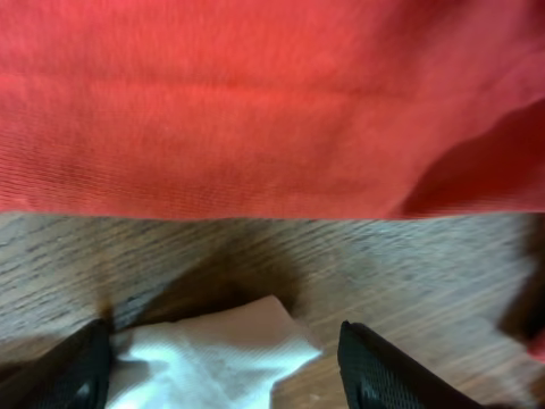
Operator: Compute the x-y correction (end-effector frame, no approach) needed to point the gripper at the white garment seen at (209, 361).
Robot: left by 0.6 cm, down by 0.5 cm
